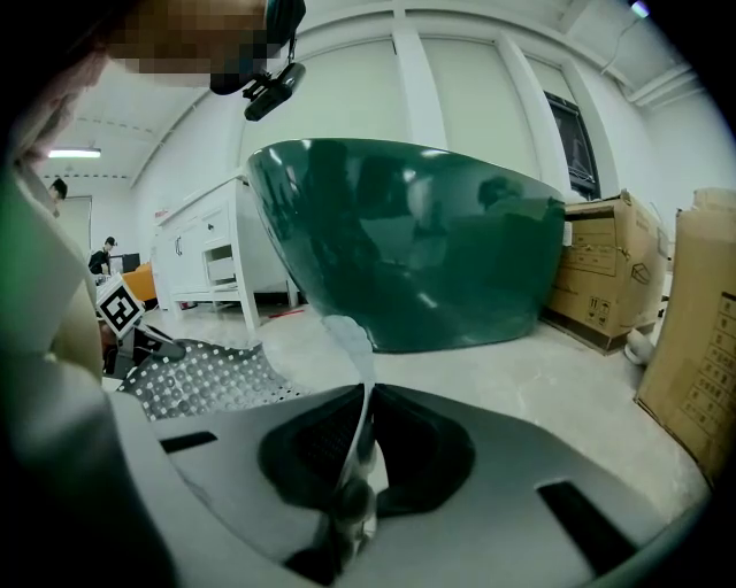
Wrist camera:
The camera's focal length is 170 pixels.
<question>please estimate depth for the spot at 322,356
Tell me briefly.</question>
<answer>54.0 cm, roughly.</answer>
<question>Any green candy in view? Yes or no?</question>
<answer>No.</answer>
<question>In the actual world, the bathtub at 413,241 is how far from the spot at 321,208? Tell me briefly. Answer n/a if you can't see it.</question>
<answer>Best guess: 21.4 cm.</answer>
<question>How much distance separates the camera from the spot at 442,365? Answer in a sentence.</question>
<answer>The spot at 442,365 sits about 45.1 cm away.</answer>
